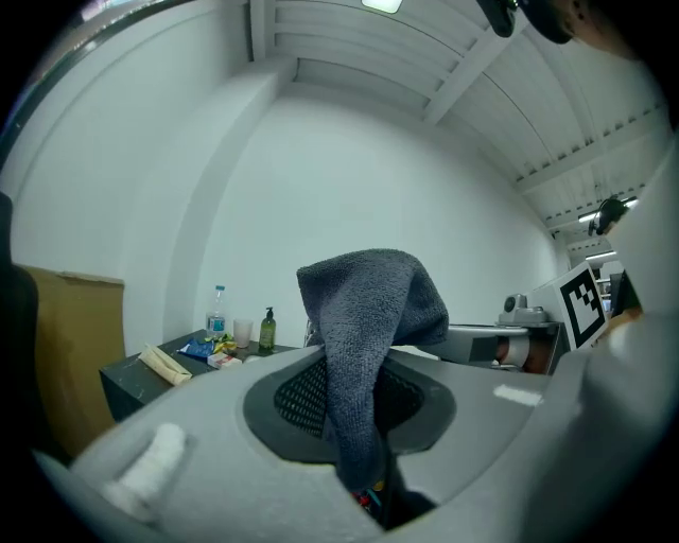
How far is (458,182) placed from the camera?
109.0cm

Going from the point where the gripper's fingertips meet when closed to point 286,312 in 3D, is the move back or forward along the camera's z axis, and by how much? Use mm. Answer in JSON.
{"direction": "forward", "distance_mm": 568}

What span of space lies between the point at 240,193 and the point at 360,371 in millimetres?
912

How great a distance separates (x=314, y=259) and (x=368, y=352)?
2.250ft

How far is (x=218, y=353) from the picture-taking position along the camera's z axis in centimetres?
38.2

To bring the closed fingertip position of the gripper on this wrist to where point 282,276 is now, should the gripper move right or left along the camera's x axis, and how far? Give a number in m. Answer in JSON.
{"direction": "left", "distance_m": 0.270}

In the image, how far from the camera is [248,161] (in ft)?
2.332

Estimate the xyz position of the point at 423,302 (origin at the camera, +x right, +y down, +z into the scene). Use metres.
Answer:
(0.053, 0.022, 0.095)

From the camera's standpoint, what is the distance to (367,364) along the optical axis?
0.071 m

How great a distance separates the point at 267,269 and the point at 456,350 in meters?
0.718

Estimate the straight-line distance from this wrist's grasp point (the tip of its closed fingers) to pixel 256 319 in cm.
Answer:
67.7

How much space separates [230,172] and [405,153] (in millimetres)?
1159

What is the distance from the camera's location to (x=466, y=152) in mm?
1244

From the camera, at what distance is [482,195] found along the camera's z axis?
3.833 ft

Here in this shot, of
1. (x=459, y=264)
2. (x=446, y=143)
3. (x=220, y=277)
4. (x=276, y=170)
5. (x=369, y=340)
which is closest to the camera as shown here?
(x=369, y=340)

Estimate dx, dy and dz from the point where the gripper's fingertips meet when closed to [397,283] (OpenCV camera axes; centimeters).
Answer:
(2.5, -4.5, -1.9)

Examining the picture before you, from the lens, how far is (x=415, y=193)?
941 mm

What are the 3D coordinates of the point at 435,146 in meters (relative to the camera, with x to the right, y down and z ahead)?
(0.846, -1.097, 1.101)

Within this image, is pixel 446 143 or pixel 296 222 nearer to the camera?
pixel 296 222

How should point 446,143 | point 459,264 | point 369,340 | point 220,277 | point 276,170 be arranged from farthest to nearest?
point 446,143
point 459,264
point 276,170
point 220,277
point 369,340

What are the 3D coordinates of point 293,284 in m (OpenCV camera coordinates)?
(-0.214, 0.071, 0.702)

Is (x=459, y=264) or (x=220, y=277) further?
(x=459, y=264)

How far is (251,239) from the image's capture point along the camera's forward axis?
68.0 cm

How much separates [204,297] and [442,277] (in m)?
1.292

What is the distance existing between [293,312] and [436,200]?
1151 millimetres

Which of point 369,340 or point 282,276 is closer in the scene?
point 369,340

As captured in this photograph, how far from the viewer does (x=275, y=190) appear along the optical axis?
0.734 m
